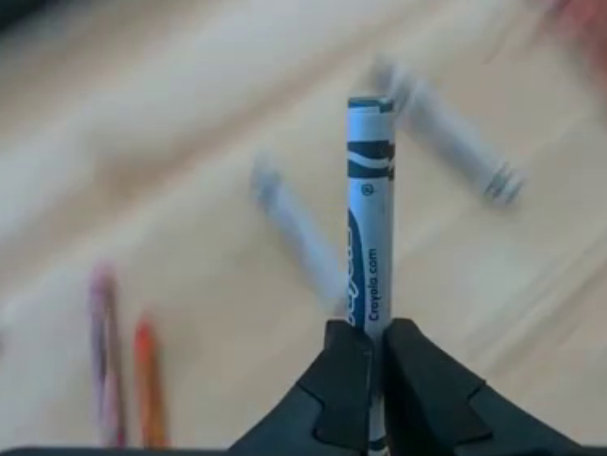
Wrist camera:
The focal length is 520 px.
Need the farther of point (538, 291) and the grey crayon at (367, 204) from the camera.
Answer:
Point (538, 291), I'd say.
